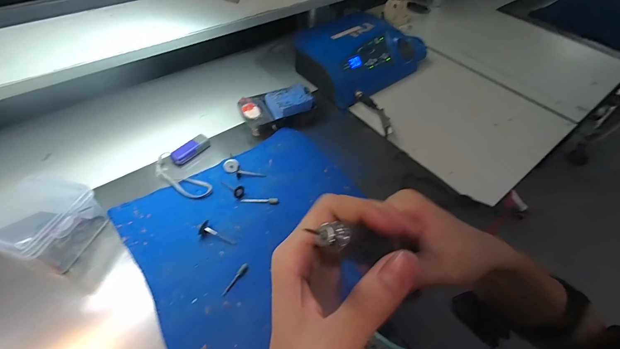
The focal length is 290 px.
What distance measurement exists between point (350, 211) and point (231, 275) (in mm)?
218

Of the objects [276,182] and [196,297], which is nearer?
[196,297]

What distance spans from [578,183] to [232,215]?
5.124 feet

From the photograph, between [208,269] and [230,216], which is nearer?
[208,269]

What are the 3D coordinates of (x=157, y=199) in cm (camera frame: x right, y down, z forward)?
(-20.8, 3.5, 40.0)

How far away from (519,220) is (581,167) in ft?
1.147

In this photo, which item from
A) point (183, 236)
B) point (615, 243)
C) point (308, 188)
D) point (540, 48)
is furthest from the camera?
point (615, 243)

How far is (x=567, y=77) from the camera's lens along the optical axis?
2.736 feet

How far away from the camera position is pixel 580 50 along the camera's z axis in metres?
0.741

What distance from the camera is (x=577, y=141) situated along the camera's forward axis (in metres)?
1.111

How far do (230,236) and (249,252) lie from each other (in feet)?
0.108

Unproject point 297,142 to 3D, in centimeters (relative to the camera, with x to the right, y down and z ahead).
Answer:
(-2.0, -5.1, 47.5)

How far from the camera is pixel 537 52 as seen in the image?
0.873 m

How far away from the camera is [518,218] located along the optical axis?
1.441m

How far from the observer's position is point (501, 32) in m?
0.941

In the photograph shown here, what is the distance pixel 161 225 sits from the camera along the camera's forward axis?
37.9 cm

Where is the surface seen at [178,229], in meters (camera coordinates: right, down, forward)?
(-0.168, 0.070, 0.375)

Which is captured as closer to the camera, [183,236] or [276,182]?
[183,236]

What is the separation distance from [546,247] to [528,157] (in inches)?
45.85

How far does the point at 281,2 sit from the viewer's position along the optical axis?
62.9cm

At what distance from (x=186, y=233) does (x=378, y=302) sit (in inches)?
11.85

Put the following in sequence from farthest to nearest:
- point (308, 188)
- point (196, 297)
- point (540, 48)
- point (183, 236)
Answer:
point (540, 48)
point (308, 188)
point (183, 236)
point (196, 297)

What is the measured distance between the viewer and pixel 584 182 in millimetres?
1269
